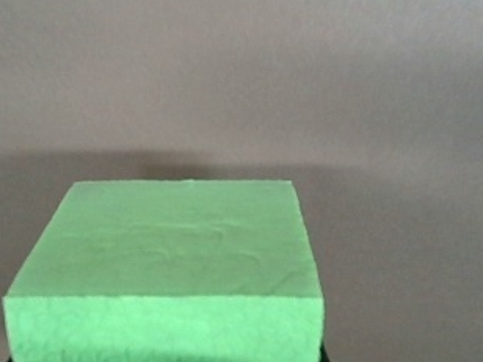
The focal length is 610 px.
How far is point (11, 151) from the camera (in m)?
0.204
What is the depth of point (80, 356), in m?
0.118
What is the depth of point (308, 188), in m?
0.215
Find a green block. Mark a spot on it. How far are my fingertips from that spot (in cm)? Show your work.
Where the fingertips would meet: at (178, 355), depth ≈ 16.4 cm
Green block: at (165, 300), depth ≈ 11.5 cm
Forward = object depth − fingertip depth = 11.5 − 16.4 = -4.9 cm
Right of the fingertips ≈ 0.1 cm
Down from the fingertips ≈ -2.9 cm
Total distance = √(forward² + right² + down²) = √((-4.9)² + 0.1² + (-2.9)²) = 5.7 cm
